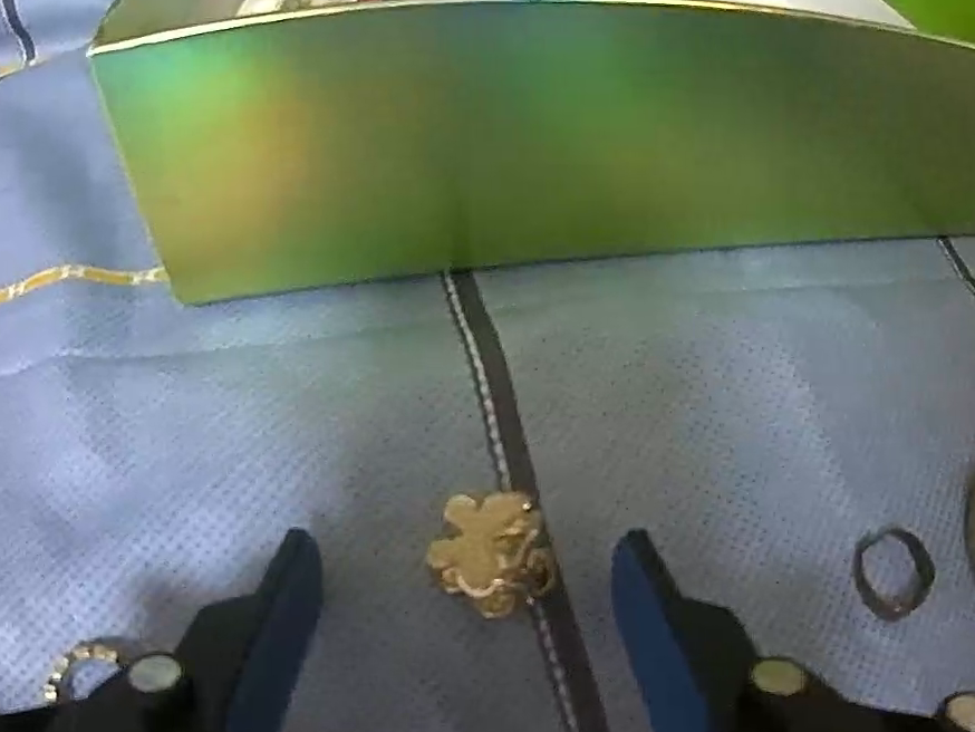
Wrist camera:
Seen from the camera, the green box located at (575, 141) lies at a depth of 14 cm.
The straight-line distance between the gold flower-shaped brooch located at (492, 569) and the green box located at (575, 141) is 9 cm.
